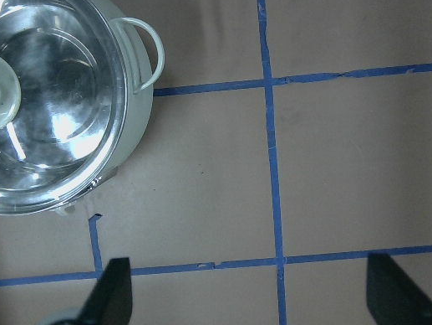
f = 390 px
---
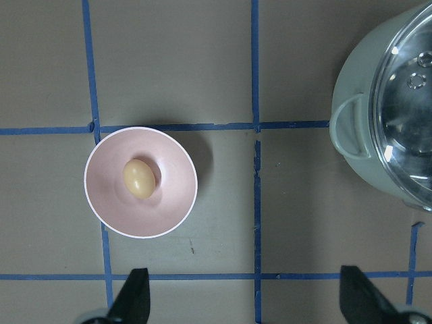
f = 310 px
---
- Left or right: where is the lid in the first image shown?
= left
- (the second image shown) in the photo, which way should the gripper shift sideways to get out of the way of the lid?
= left
